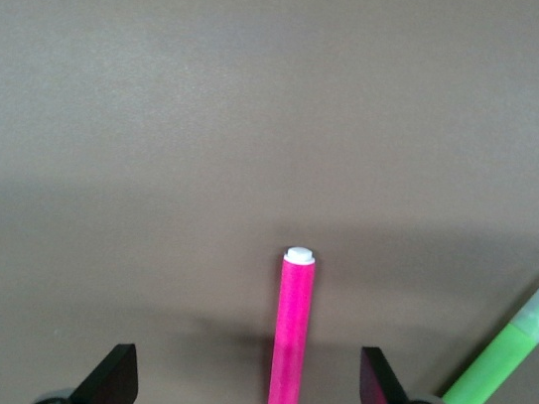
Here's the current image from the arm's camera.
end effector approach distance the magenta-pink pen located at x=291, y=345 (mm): 26
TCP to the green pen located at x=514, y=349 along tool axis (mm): 22
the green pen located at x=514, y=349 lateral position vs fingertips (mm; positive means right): 127
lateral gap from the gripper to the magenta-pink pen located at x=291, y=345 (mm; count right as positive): 17
